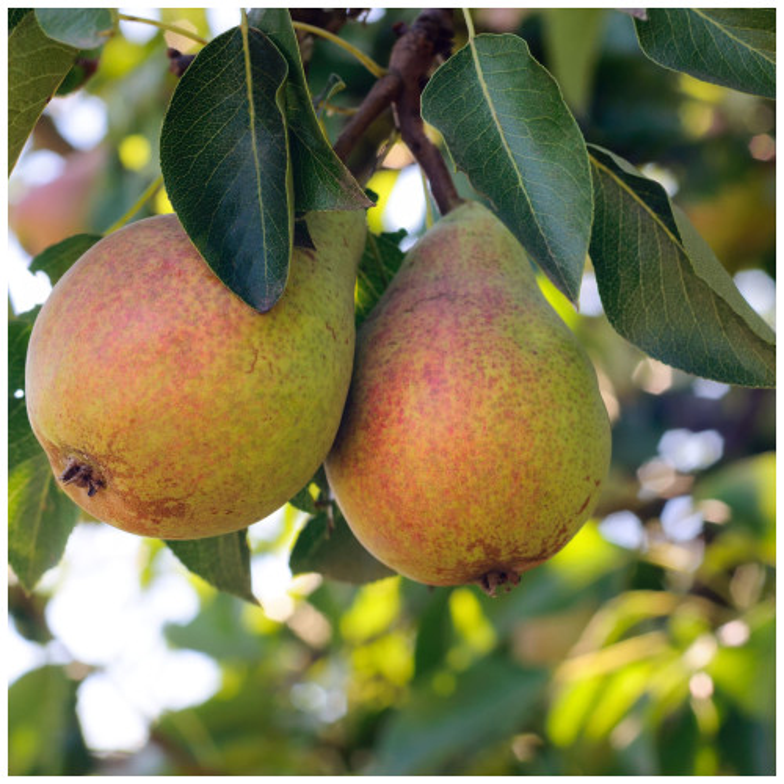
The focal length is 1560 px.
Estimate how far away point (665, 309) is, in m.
0.428
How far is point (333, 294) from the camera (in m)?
0.404
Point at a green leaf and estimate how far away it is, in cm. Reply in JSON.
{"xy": [232, 163], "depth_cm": 38.4}
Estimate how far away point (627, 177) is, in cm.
42.9
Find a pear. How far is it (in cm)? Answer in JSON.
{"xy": [468, 416], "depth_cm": 39.3}
